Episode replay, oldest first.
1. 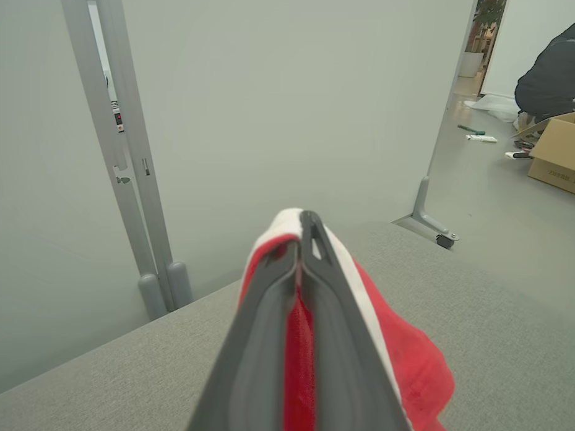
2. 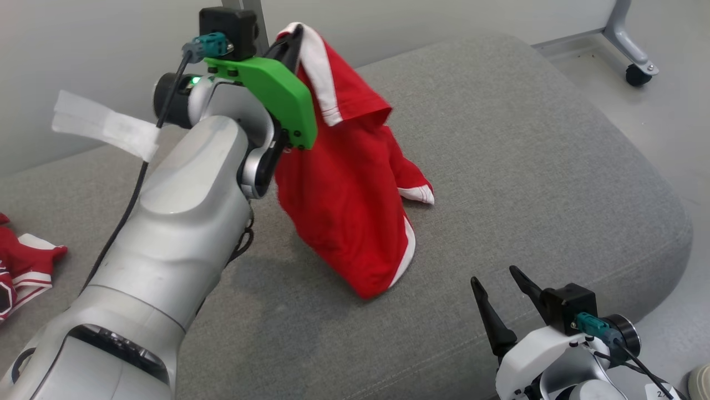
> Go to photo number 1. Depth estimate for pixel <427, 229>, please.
127.3 cm
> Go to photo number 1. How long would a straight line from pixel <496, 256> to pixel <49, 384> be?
130.1 cm
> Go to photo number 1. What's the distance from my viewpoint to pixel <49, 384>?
35.8 cm
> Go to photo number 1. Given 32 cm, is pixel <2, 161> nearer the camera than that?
no
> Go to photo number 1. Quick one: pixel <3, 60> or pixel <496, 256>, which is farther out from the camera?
pixel <496, 256>
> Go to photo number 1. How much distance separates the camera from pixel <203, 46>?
55.1 cm
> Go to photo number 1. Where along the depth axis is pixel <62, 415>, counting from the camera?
32.1 cm
